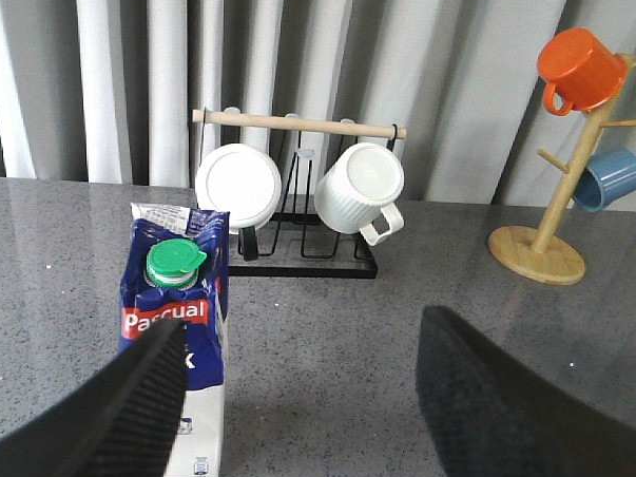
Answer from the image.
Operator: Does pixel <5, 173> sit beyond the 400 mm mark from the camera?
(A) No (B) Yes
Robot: (B) Yes
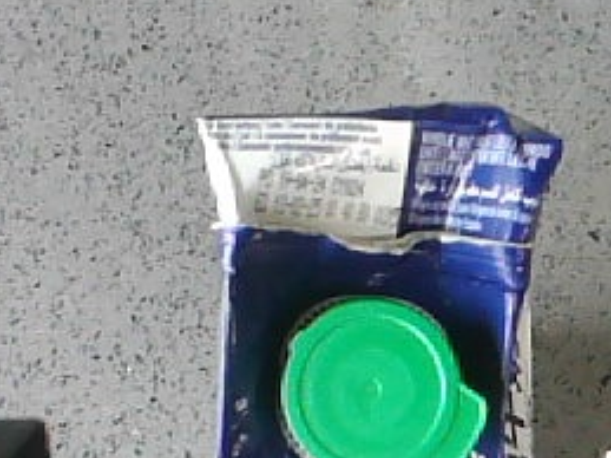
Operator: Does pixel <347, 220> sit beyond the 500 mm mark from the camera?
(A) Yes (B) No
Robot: (B) No
